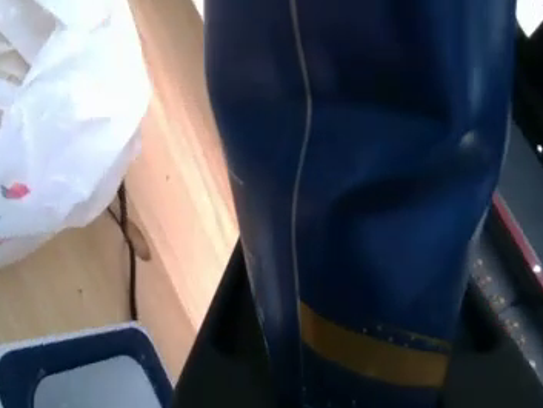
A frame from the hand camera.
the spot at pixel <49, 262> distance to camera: 33.4 centimetres
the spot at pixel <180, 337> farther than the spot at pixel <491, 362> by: 37.8 centimetres
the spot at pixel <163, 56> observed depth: 55.4 centimetres
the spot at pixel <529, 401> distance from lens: 7.0 centimetres
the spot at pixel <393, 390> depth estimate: 6.4 centimetres
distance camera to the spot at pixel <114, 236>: 44.8 centimetres
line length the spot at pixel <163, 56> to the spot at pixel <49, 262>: 29.5 centimetres
